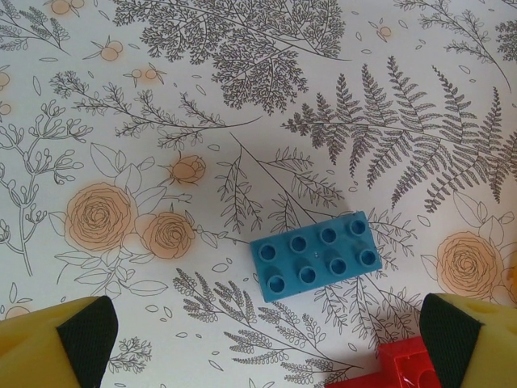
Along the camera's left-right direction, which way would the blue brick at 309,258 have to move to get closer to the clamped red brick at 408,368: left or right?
right
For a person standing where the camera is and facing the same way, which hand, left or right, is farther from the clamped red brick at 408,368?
left
